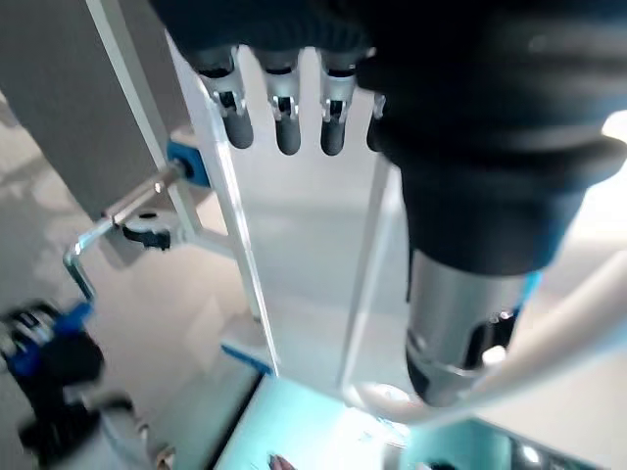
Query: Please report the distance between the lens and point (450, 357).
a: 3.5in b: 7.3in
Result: a
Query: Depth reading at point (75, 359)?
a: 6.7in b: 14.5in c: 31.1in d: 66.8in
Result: b
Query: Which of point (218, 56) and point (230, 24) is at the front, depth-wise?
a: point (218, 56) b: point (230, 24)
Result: b
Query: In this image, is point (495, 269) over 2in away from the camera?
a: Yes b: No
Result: a
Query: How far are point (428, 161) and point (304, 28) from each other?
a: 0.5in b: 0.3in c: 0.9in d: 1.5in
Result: d
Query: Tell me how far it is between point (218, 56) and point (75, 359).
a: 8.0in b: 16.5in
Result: b
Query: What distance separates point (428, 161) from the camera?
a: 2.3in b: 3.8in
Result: a
